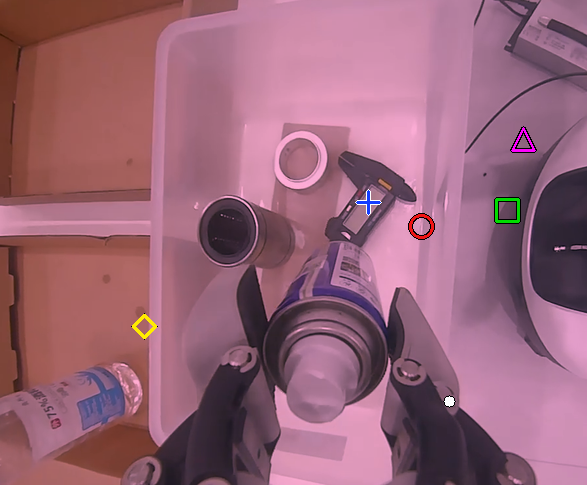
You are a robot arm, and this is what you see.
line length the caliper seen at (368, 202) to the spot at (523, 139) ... 34.5 inches
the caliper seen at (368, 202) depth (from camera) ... 10.2 inches
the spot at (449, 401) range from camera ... 3.0 inches
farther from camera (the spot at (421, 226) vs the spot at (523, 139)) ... the spot at (523, 139)
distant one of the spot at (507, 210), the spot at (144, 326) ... the spot at (507, 210)
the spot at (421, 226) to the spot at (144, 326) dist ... 11.8 inches
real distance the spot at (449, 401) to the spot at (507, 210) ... 38.0 inches
